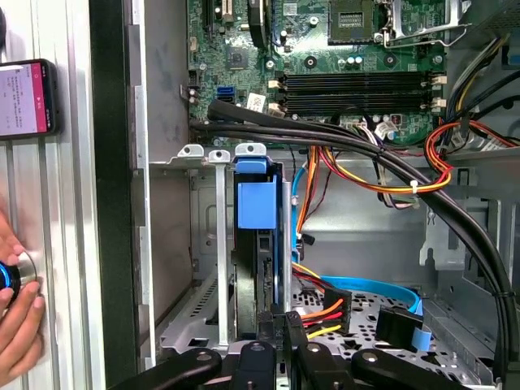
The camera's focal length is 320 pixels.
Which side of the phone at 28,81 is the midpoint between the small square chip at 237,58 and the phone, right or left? right
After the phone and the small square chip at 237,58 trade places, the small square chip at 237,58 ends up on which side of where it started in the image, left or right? left
